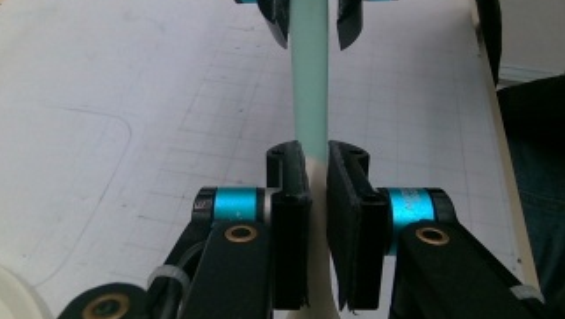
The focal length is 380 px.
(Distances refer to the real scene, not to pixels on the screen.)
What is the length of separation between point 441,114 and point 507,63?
51.01 inches

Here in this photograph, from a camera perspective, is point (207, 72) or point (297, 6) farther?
point (207, 72)

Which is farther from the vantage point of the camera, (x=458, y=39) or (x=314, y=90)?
(x=458, y=39)

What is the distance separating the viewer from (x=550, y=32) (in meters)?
1.408

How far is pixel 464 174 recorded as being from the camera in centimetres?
27.0

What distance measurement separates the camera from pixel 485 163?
0.275 meters

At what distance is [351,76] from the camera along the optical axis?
1.091 ft

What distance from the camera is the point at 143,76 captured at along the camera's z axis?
0.333 m

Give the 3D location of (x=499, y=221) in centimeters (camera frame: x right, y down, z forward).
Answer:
(14.0, 4.0, 24.8)

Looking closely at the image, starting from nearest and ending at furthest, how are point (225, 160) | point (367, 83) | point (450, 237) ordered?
1. point (450, 237)
2. point (225, 160)
3. point (367, 83)

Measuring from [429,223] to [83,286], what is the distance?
0.217m

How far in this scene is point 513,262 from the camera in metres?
0.231

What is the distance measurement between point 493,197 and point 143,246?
0.233 meters

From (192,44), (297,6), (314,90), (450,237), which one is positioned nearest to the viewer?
(450,237)

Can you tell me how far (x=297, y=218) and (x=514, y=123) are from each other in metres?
0.366

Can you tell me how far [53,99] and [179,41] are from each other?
4.86 inches

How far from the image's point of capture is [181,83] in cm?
32.7

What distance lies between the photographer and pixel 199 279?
59 mm

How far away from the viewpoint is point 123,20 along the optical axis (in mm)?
386

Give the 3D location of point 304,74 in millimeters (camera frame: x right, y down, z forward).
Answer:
(6, -24, 109)

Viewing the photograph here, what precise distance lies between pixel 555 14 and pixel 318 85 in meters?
1.697

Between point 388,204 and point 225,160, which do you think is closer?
point 388,204

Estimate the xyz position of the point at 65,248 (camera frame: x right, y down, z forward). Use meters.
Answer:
(-0.137, 0.056, 0.237)
